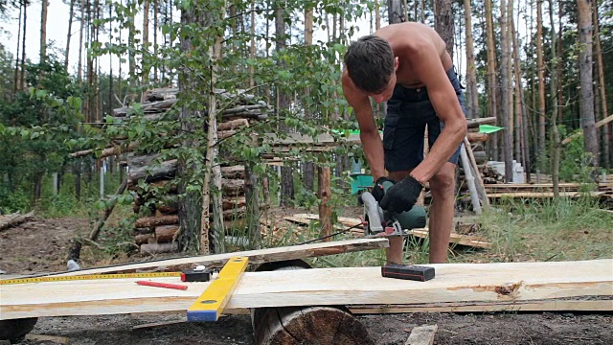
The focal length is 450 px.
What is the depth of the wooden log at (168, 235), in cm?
536.7
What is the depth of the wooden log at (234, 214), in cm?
552.3
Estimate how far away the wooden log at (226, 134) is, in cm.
514.1
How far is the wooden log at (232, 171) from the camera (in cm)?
564.5
